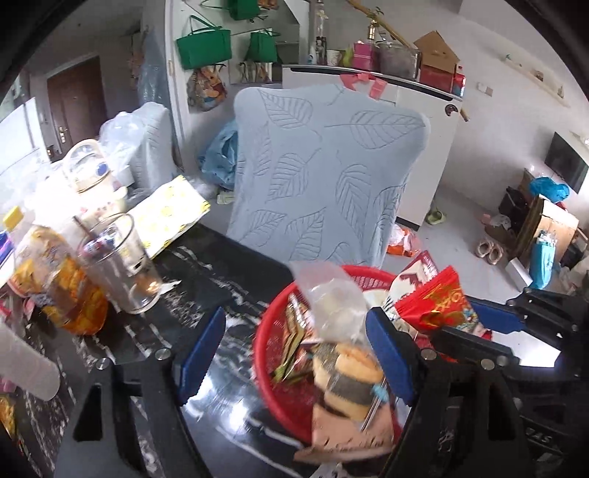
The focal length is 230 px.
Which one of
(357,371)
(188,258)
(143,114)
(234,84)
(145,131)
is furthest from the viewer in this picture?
(234,84)

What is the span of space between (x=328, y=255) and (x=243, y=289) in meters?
0.272

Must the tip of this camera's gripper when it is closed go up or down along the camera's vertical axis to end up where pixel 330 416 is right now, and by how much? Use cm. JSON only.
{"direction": "down", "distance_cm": 7.2}

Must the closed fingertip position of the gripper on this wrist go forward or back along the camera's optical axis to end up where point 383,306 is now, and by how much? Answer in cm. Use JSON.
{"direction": "forward", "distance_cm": 4.2}

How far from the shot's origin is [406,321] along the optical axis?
11.6cm

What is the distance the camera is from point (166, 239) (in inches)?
12.22

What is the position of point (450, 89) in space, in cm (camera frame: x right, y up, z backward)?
(86.3, 87.7, -78.1)

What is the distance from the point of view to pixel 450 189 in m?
2.056

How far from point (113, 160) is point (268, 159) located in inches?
15.19

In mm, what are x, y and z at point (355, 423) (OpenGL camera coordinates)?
(40, -112, -109)

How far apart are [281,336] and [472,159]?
263.1 cm

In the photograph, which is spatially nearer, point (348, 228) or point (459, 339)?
point (459, 339)

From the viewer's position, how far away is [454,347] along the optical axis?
0.295 ft

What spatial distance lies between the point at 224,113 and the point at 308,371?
2.105 m

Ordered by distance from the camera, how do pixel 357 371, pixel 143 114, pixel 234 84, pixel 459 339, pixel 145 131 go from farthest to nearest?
pixel 234 84 → pixel 143 114 → pixel 145 131 → pixel 357 371 → pixel 459 339

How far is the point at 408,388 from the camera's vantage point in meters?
0.060

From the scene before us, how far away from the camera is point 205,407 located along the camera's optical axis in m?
0.173

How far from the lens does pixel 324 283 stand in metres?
0.168

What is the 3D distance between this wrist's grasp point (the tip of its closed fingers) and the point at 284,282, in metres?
0.158

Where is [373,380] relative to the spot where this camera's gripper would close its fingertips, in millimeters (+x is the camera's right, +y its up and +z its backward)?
(58, -60, -5)

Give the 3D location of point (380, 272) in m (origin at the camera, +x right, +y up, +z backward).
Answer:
(0.092, -0.025, -0.226)

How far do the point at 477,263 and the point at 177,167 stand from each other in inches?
102.92

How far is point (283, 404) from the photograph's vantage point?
0.458ft

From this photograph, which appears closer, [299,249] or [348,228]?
[348,228]

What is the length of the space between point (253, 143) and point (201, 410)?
1.731ft

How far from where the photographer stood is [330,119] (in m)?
0.427
